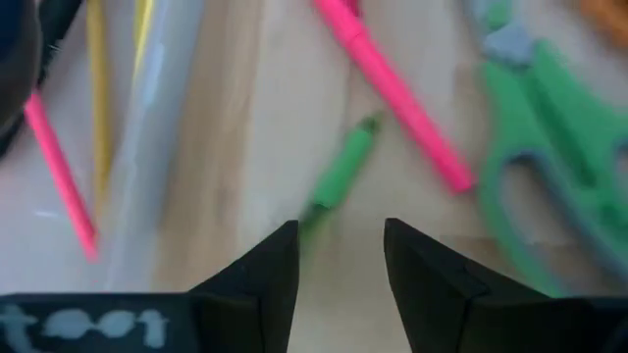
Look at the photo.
Which would a vertical shutter slit moving right-to-left across the frame expose first, the green pen at <332, 189> or the pink pencil at <33, 109>?
[a] the green pen [b] the pink pencil
Answer:
[a] the green pen
If the camera had to face away from the pink pencil at <33, 109>, which way would it rotate, right or left?
[a] right [b] left
Answer:
[a] right
Scanning upward from the bottom edge of the image, which of the green pen at <332, 189> or the pink marker at <347, 27> do you hit first?
[a] the green pen [b] the pink marker
Answer:
[a] the green pen
